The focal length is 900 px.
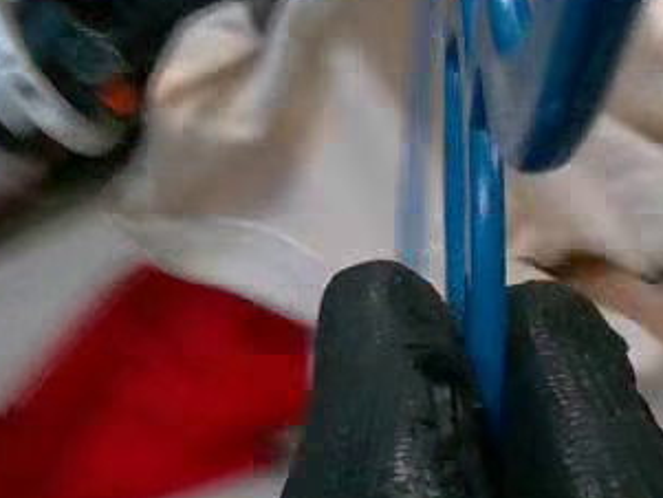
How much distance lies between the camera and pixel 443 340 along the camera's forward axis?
0.249 feet

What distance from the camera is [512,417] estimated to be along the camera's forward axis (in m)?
0.07

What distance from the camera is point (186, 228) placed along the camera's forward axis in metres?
0.32

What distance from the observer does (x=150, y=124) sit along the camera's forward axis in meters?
0.29

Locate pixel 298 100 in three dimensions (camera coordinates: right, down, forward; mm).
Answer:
(-11, -49, 295)

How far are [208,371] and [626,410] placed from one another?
0.35 meters

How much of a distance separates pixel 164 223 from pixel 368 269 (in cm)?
23.9

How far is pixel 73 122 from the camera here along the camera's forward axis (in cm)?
31.0

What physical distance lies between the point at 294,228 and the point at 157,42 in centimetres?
7.7

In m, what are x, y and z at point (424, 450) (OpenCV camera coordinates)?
(0.007, 0.014, 0.062)

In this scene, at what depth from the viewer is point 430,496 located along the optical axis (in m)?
0.06

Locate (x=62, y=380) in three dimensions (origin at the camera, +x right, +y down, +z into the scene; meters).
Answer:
(-0.124, 0.060, 0.421)

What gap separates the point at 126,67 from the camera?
30.3 cm

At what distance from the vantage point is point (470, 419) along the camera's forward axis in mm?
68

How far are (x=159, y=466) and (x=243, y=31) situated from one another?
199mm

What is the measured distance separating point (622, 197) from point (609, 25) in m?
0.35

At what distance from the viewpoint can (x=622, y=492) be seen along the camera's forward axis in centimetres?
6.1
